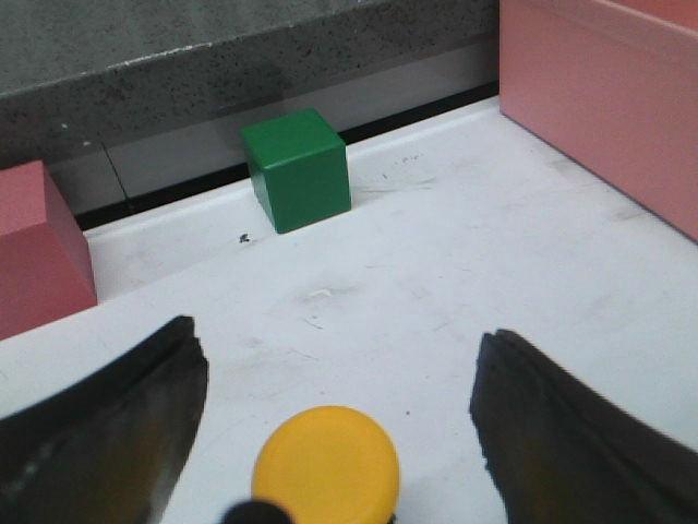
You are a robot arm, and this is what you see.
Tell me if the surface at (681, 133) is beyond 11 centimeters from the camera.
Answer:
yes
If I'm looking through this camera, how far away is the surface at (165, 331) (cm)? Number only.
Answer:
10.1
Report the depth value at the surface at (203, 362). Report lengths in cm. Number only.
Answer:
10.8
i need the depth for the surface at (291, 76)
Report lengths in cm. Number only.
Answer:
33.0
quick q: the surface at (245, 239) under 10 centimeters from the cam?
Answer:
no
